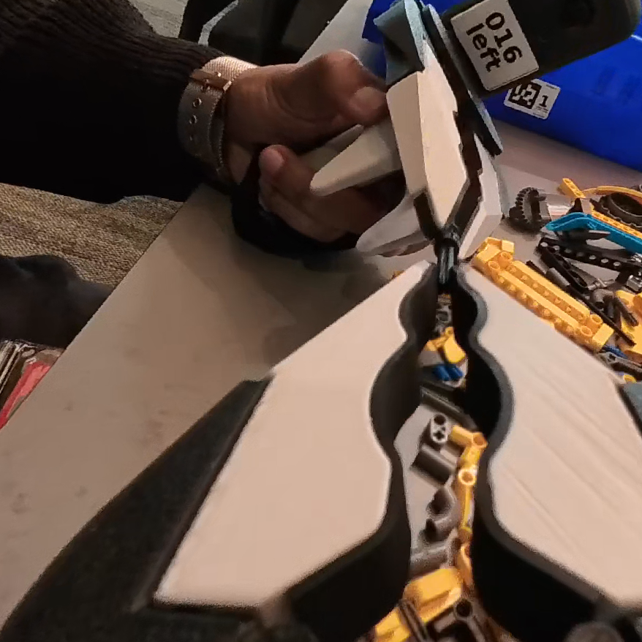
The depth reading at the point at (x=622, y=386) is nine centimetres.
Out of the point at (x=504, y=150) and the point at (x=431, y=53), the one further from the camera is the point at (x=504, y=150).
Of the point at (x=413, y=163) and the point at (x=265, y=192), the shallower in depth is the point at (x=413, y=163).
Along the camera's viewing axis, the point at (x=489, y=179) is twenty-three centimetres out.
